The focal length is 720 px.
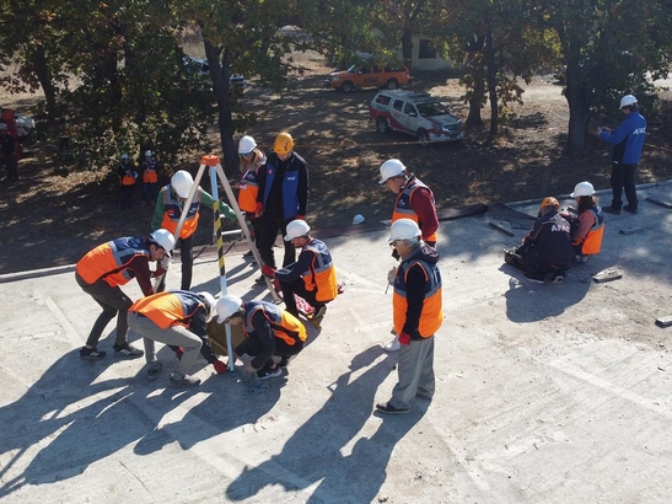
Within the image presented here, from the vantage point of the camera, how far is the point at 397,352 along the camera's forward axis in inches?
297

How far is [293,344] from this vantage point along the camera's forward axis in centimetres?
675

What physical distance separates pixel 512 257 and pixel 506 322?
1673 mm

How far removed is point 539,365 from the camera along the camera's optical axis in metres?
7.31

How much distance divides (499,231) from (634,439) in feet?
17.4

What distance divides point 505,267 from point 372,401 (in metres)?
3.80

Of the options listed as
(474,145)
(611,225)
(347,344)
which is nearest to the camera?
(347,344)

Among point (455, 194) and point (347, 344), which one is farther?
point (455, 194)

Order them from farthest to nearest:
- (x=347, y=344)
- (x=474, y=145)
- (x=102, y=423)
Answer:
(x=474, y=145)
(x=347, y=344)
(x=102, y=423)

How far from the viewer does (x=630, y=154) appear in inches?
455

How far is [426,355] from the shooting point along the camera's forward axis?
6.44 meters

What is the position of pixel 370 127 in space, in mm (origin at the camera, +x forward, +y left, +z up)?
(21527, -1024, 3718)

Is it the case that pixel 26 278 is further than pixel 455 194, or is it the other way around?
pixel 455 194

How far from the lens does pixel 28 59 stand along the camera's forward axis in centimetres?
1558

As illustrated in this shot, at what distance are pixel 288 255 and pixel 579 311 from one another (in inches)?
138

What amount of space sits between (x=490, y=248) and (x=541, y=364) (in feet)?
10.9

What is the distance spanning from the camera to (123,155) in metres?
14.0

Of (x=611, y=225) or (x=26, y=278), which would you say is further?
(x=611, y=225)

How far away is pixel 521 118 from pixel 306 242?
642 inches

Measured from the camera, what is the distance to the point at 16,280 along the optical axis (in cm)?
924

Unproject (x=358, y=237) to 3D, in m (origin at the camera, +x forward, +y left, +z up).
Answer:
(10.90, -0.33, 0.21)

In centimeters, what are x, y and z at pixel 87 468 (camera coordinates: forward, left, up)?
(567, 197, -172)

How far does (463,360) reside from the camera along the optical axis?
7.36 metres
